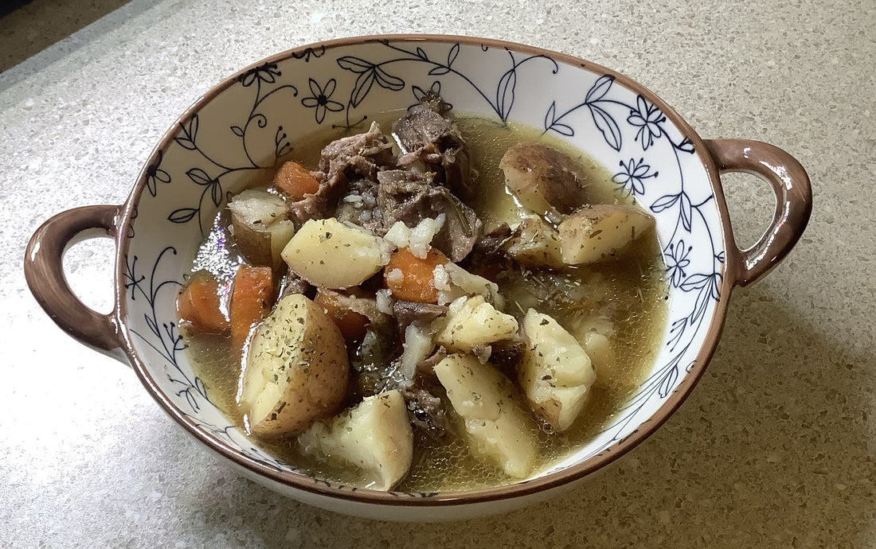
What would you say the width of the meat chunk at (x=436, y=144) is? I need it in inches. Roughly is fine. 1 in.
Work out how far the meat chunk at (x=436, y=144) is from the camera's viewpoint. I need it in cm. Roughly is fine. 34 cm.
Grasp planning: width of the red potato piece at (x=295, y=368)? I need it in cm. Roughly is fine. 3 cm.
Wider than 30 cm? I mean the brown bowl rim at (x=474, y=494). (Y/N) N.
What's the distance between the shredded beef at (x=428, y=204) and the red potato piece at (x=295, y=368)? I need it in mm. 81 mm.
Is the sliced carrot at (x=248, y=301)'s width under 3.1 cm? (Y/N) Y.
